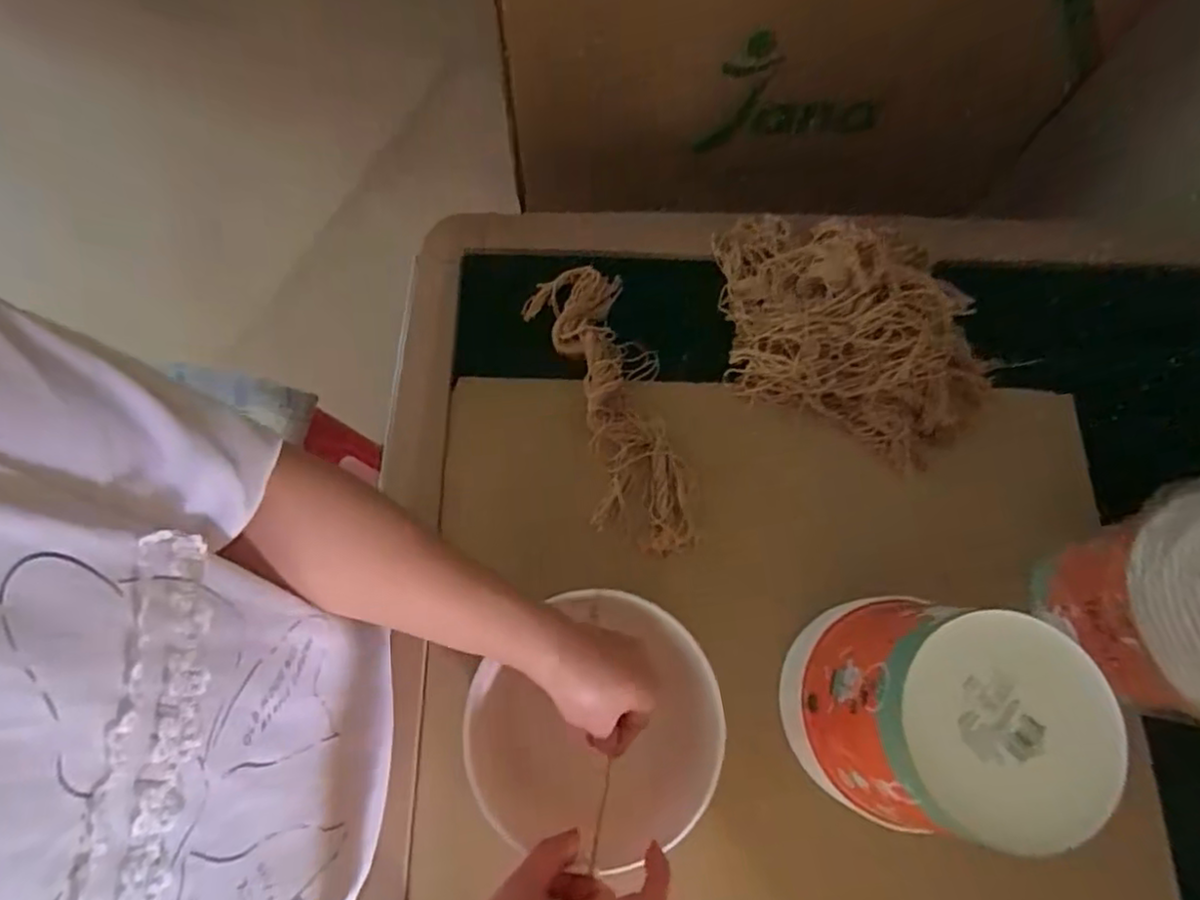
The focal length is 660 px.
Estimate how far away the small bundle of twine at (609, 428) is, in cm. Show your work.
Edges: (567, 270), (667, 554)
Real size ~ 27.5 cm
Size in pixels = sqrt((667 - 567)**2 + (554 - 270)**2) = 301 px
Depth = focal length * real size / size in pixels = 660 * 27.5 / 301 = 60.3 cm
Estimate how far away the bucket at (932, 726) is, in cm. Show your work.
Edges: (780, 684), (1127, 757)
Real size ~ 23.7 cm
Size in pixels = sqrt((1127 - 780)**2 + (757 - 684)**2) = 355 px
Depth = focal length * real size / size in pixels = 660 * 23.7 / 355 = 44.1 cm
